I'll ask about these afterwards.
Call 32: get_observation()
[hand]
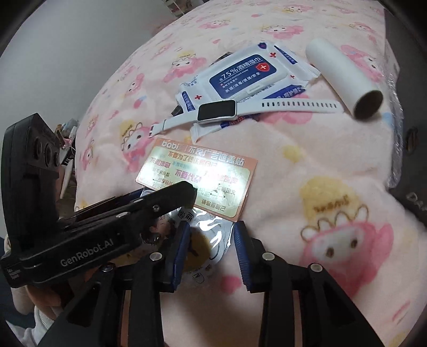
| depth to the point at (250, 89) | 0.15m. |
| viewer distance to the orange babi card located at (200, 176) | 0.15m. |
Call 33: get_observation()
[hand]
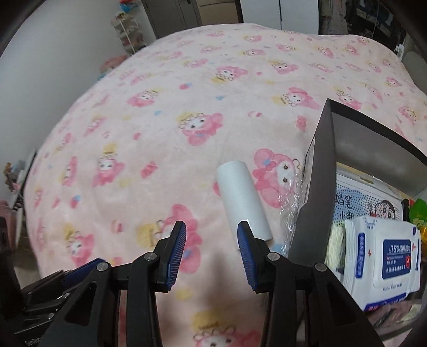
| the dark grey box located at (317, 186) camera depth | 0.13m. |
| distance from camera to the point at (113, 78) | 0.57m. |
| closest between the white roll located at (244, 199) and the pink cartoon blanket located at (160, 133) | The white roll. |
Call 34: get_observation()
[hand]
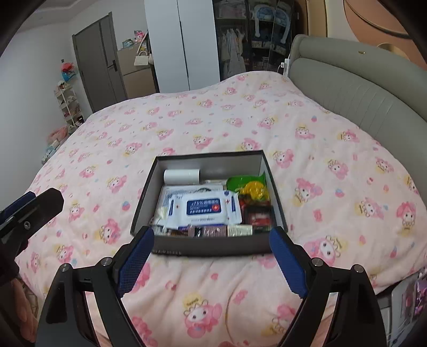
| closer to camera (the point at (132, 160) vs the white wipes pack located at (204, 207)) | The white wipes pack located at (204, 207). |
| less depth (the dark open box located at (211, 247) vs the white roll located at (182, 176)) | The dark open box. |
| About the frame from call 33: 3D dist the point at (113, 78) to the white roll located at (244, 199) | 0.82m. |
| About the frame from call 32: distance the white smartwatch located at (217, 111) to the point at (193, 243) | 0.13m. |
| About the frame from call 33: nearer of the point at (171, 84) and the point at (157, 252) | The point at (157, 252). |
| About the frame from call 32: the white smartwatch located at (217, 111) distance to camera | 0.16m. |
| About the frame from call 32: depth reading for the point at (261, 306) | 0.09m. |
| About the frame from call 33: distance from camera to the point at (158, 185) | 0.24m. |
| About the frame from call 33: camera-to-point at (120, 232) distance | 0.21m. |
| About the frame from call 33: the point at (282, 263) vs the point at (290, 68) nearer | The point at (282, 263). |
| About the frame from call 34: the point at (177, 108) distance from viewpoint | 0.91m. |
